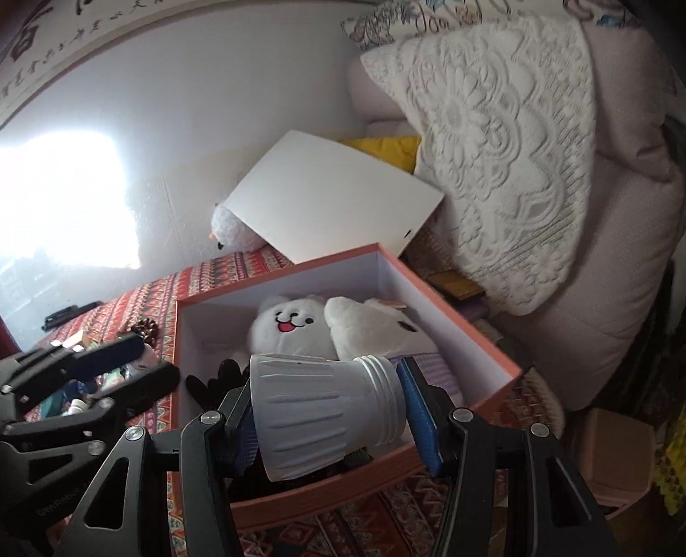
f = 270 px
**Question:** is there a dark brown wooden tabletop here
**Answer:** no

**Question:** Find the white ribbed plastic cup. Give the pixel, then the depth in inches.
**Answer:** 316,416, 3.4 in

